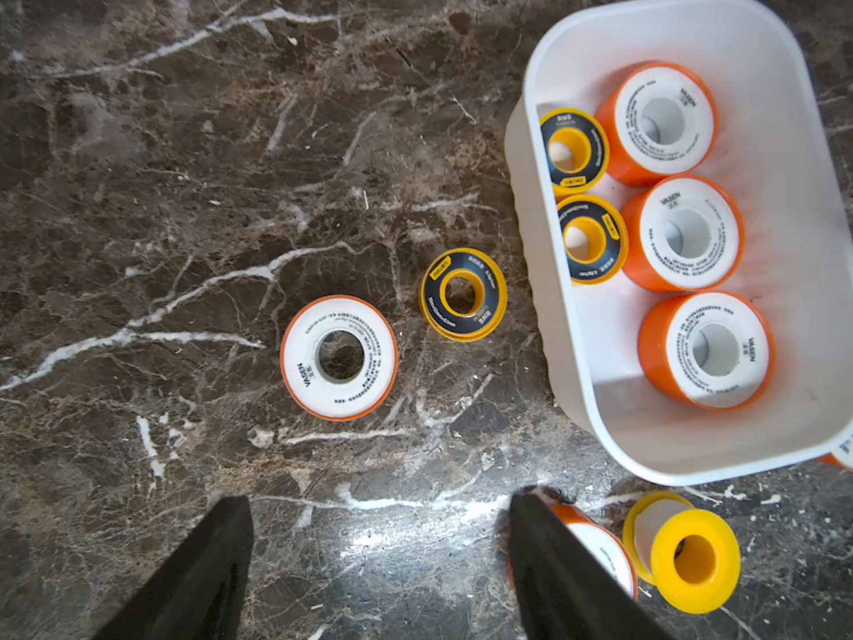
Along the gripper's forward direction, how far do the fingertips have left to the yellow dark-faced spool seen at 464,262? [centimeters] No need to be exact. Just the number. 17
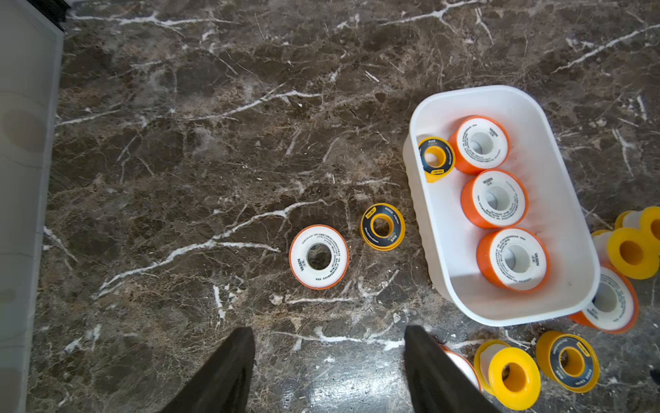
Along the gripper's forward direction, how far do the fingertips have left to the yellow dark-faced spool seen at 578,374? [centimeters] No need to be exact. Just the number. 9
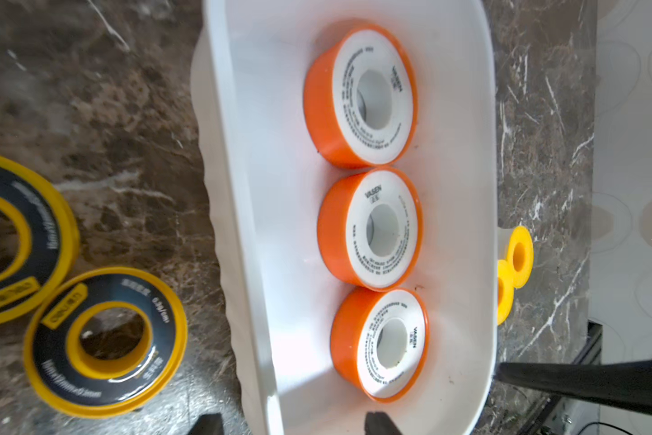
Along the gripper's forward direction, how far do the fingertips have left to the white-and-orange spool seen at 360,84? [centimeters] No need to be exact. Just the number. 14
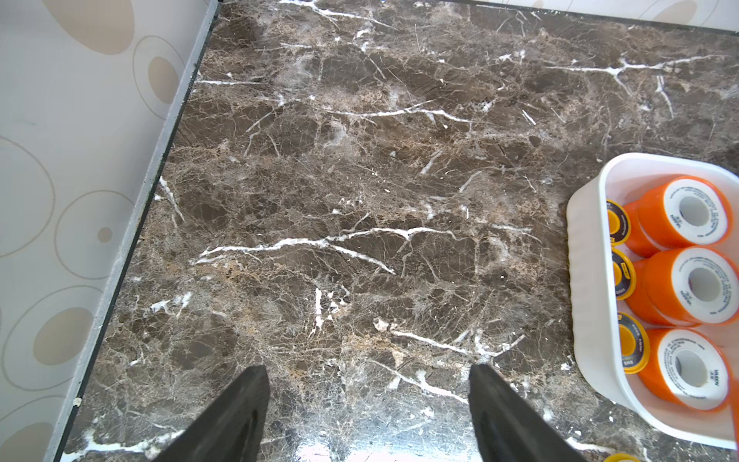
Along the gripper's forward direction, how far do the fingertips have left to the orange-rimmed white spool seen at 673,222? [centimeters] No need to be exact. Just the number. 18
